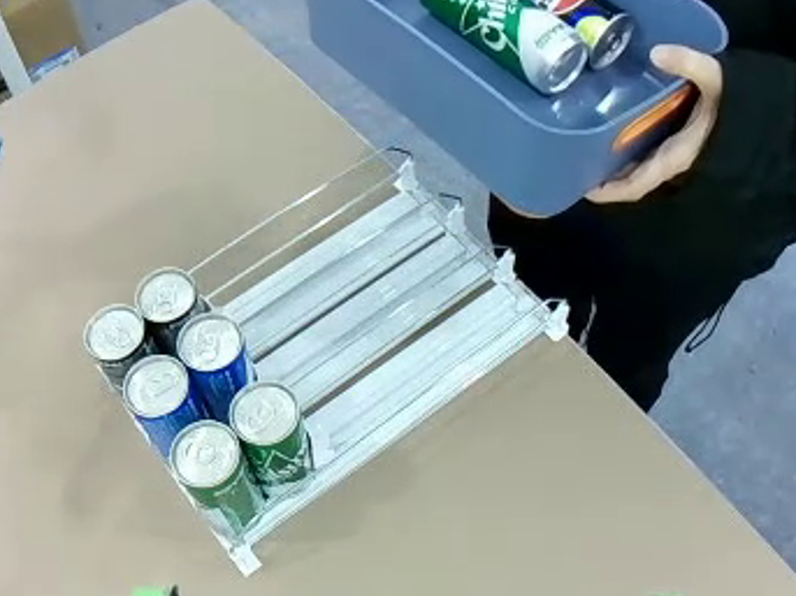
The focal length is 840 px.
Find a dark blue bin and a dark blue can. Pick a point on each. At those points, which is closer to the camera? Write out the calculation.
Dark blue bin: pixel (541, 149), depth ≈ 50.8 cm
Dark blue can: pixel (212, 342), depth ≈ 63.3 cm
Compare the depths: 50.8 < 63.3
Answer: dark blue bin
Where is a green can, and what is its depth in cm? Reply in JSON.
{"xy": [474, 1], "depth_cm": 57.9}
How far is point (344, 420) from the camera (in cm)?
75.2
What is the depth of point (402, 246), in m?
0.835
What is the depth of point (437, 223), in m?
0.847
